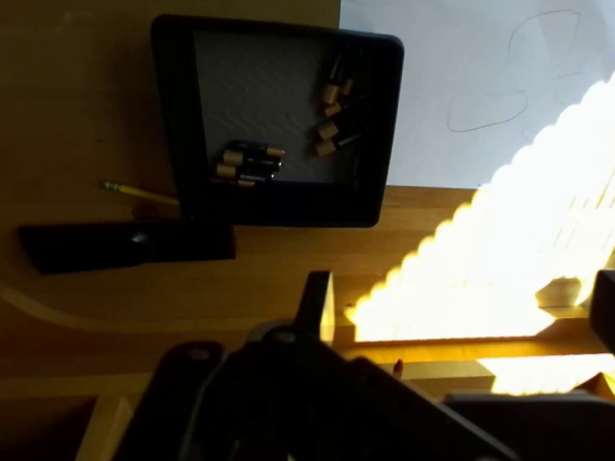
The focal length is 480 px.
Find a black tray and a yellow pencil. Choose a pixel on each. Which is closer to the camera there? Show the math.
Black tray: pixel (258, 84), depth ≈ 38.9 cm
Yellow pencil: pixel (137, 192), depth ≈ 44.3 cm
Comparison: 38.9 < 44.3
Closer: black tray
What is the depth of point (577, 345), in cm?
63.1
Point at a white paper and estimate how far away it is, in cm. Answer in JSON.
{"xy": [424, 117], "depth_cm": 43.0}
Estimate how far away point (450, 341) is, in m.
0.616
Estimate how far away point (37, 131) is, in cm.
40.0
